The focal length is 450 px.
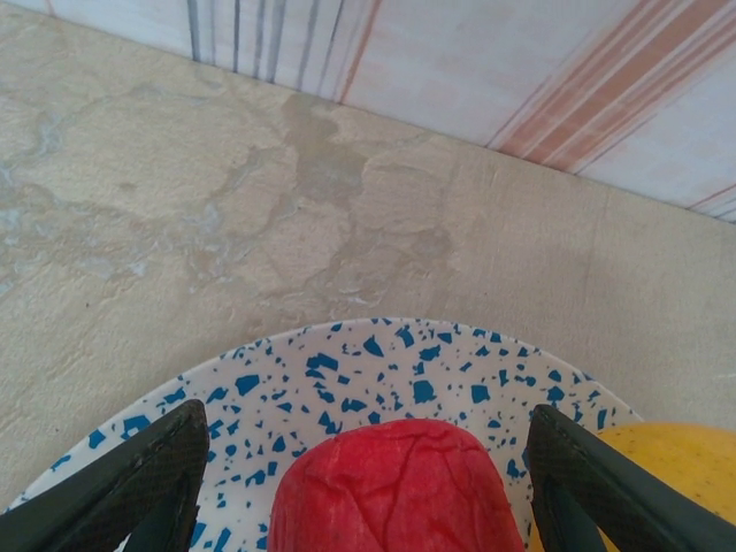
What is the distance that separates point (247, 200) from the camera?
0.503ft

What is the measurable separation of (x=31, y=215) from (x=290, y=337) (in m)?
0.085

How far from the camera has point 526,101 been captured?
0.164 metres

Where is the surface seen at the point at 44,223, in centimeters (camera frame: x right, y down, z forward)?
(-9.6, -1.5, 13.4)

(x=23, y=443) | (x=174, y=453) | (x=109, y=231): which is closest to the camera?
(x=174, y=453)

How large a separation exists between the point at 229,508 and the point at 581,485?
0.294 ft

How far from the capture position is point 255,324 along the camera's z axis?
142mm

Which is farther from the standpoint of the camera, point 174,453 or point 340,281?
point 340,281

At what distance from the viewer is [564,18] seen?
13.2 cm

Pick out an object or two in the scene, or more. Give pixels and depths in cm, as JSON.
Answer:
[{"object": "speckled plate", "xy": [380, 357], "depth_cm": 14.0}, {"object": "yellow fruit", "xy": [679, 472], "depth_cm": 9.9}]

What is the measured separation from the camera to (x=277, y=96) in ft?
0.555

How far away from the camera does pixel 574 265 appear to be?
0.183 meters

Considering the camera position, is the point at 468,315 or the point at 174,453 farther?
the point at 468,315

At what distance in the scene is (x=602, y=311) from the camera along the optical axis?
7.09 inches

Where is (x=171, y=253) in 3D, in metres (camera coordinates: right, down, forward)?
(-0.060, -0.006, 0.141)

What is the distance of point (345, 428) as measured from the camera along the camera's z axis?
0.438 ft

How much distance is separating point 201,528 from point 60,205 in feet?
0.336

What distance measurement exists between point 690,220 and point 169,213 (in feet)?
0.736
